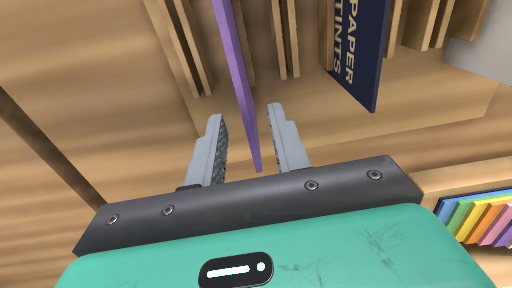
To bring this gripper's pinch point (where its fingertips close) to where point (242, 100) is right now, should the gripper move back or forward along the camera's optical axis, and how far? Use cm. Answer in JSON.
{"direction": "back", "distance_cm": 3.0}

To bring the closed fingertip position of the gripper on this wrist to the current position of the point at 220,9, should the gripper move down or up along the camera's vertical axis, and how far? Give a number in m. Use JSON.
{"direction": "up", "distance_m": 0.048}

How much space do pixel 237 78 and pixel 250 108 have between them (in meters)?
0.043

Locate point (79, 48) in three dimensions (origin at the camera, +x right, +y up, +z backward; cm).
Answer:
(-17.4, 9.4, -21.1)

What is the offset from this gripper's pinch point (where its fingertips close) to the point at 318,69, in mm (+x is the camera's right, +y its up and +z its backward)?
(72, 60, -62)

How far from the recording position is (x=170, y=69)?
22.7 cm

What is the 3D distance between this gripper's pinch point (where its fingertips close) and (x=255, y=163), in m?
0.034

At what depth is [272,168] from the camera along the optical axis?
12.42 inches

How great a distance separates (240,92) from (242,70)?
3.4cm

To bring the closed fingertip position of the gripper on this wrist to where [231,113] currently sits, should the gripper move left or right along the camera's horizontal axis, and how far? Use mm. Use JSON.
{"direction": "left", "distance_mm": 22}

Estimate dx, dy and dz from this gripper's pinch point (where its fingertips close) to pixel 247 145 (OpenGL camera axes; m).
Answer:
(-0.004, -0.020, -0.113)

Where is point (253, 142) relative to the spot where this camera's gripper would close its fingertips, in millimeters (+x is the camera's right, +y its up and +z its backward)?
(5, -17, 11)

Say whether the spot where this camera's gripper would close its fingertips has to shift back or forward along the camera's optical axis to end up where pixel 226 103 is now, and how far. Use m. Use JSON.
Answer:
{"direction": "forward", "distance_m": 0.078}

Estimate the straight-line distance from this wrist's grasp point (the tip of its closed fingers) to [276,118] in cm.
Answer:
3.3

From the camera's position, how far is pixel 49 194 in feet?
1.056

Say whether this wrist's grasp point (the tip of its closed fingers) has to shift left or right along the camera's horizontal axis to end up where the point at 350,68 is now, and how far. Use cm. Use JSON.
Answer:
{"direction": "right", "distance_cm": 7.8}

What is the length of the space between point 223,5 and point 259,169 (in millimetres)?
109

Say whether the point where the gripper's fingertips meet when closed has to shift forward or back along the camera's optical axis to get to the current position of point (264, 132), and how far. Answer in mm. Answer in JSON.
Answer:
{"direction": "forward", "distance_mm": 103}

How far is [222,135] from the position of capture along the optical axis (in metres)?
0.144

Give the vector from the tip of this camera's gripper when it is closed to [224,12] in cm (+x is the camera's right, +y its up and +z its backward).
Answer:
(-0.9, 4.7, 5.7)
